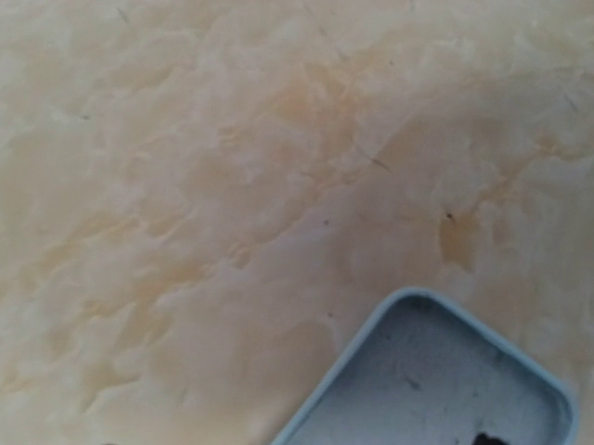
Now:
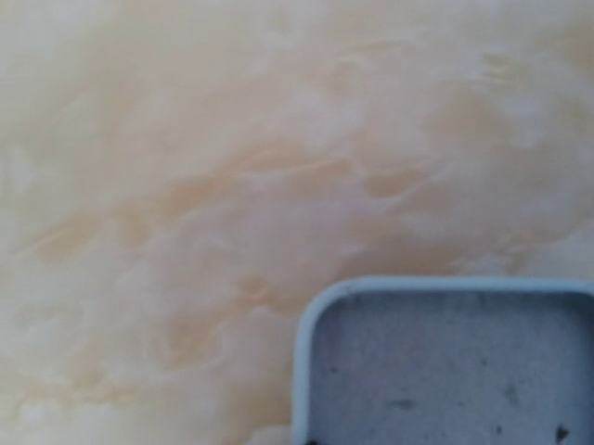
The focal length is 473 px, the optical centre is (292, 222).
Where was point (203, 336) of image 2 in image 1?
[68, 338]
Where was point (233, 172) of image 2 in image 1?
[76, 240]
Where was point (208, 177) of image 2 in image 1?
[63, 246]
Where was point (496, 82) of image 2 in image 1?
[226, 145]
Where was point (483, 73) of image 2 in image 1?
[217, 141]
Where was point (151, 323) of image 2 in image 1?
[41, 336]
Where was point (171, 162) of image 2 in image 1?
[44, 241]
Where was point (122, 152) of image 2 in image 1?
[19, 241]
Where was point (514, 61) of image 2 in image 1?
[239, 126]
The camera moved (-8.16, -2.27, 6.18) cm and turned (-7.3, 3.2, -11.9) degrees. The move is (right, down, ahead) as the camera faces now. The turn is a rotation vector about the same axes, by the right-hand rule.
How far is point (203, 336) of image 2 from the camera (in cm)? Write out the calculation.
Match in image 1: (68, 338)
Lens distortion: too large to triangulate
Depth by eye ≈ 10.8 cm
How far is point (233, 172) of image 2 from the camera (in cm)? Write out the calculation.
Match in image 1: (76, 240)
Lens distortion: too large to triangulate
Depth by eye ≈ 11.6 cm
